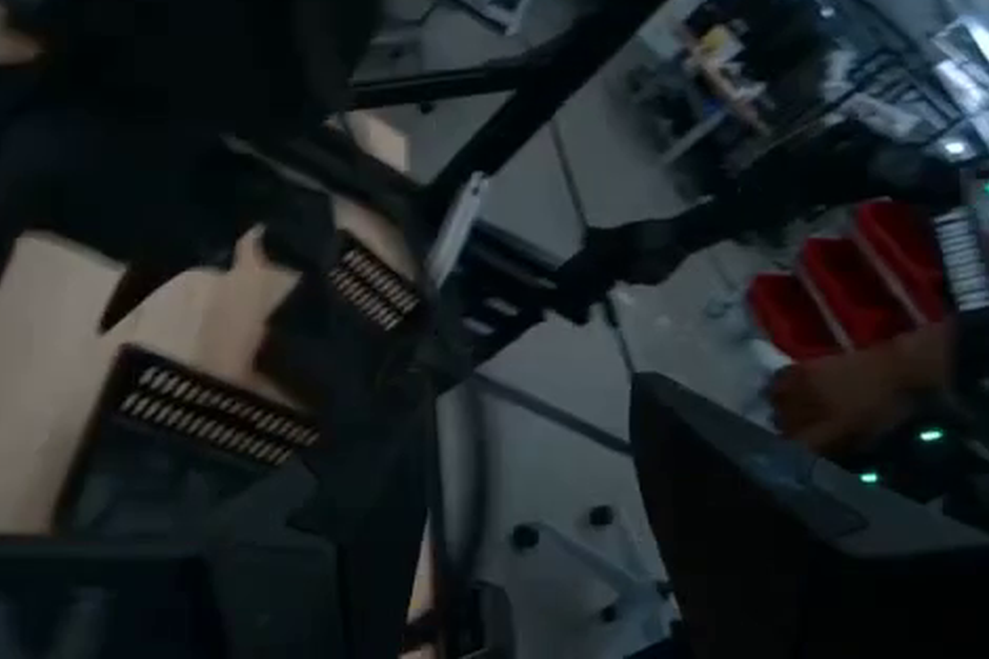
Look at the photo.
**I'm trying to aim at the black basket located at (188, 438) — tell me the sideways and up/down shift.
A. left: 19.3 centimetres, down: 18.1 centimetres
B. left: 19.3 centimetres, up: 18.1 centimetres
C. right: 19.3 centimetres, down: 18.1 centimetres
D. right: 19.3 centimetres, up: 18.1 centimetres**
A.

**Estimate how much forward motion is left before the fingertips draw even with the black basket located at (188, 438).
A. 12.8 centimetres
B. 6.0 centimetres
C. 58.0 centimetres
D. 27.3 centimetres**
D.

